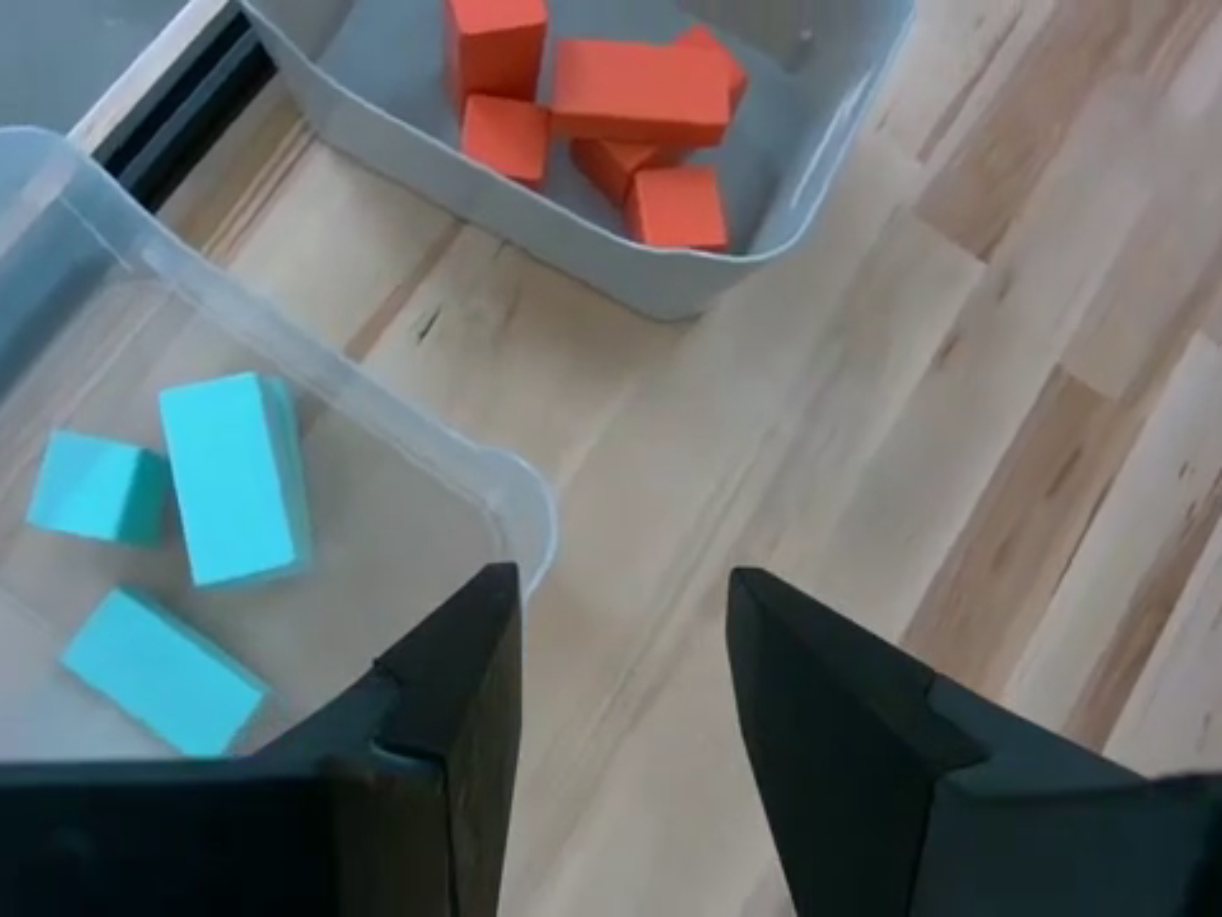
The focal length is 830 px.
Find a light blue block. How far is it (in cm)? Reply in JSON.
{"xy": [141, 653], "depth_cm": 26.1}
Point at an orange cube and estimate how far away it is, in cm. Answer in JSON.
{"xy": [502, 126], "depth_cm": 28.5}
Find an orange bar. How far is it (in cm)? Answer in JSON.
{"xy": [637, 92], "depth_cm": 27.7}
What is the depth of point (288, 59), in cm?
25.8
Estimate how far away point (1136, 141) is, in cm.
34.6
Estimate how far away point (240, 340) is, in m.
0.296
